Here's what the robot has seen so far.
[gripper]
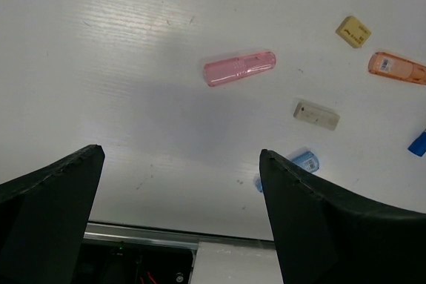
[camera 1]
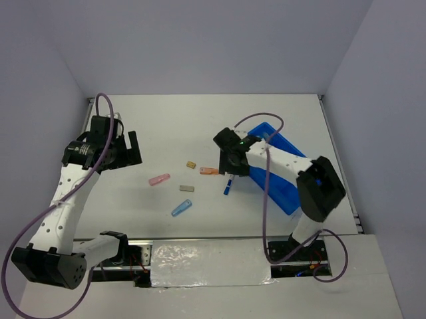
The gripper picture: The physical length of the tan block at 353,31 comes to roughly 3.5 cm.
